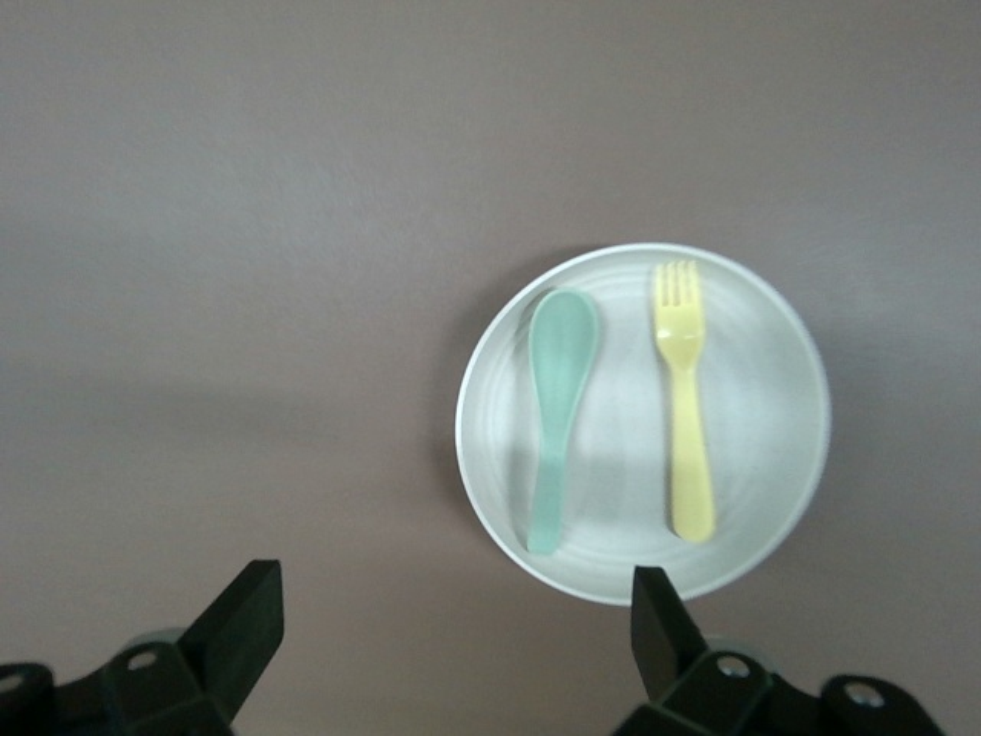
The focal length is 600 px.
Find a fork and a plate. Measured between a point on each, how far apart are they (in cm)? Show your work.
Fork: pixel (679, 315), depth ≈ 32.7 cm
Plate: pixel (761, 371), depth ≈ 33.6 cm
Offset across the image ≈ 5.8 cm
Depth offset = 33.6 − 32.7 = 0.9 cm
Distance = √(offset across the image² + depth offset²) = √(5.8² + 0.9²) = 5.9 cm
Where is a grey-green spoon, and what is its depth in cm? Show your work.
Location: (563, 338)
Opposite edges: (562, 500), (564, 289)
Span in the image = √((564 − 562)² + (500 − 289)²) = 211 px
Real span ≈ 11.9 cm
Distance from the camera = focal length × real span ÷ span in the image = 600 × 11.9 ÷ 211 = 33.8 cm
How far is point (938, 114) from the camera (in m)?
0.32
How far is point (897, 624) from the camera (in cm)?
36.5
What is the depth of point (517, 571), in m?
0.36
